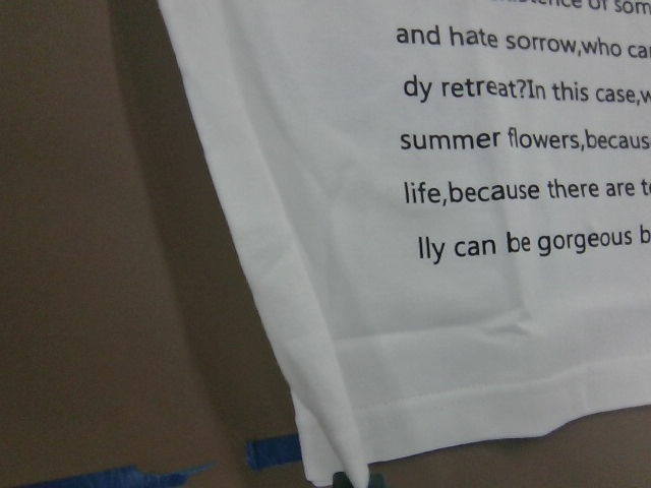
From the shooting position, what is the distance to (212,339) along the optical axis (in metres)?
0.169

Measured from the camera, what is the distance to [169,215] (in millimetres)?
169

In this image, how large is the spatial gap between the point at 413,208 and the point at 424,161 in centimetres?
2.1

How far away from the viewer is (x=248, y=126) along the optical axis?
174 mm

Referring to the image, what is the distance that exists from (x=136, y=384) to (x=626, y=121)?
0.790 feet

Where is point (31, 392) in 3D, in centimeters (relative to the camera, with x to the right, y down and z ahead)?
(-9.6, 4.8, 15.4)

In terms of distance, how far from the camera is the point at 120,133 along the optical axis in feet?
0.547

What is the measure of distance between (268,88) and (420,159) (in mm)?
67

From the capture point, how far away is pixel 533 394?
19.9cm

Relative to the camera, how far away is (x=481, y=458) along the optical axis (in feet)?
0.630

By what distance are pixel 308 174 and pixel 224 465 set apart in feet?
0.360

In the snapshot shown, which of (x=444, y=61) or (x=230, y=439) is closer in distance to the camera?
(x=230, y=439)

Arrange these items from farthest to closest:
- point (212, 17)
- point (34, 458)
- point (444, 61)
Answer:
point (444, 61) > point (212, 17) > point (34, 458)

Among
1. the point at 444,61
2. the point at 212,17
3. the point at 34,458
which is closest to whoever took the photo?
the point at 34,458

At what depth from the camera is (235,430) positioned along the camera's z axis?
16.9cm

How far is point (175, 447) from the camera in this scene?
0.163 meters

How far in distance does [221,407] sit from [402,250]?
0.090 m

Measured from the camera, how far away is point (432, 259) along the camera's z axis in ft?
0.630

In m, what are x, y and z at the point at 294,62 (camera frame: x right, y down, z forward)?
(-0.012, -0.071, 0.183)

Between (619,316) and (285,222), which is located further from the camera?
(619,316)

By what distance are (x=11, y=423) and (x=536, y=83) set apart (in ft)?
0.795

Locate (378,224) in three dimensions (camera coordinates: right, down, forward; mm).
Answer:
(21, -9, 187)
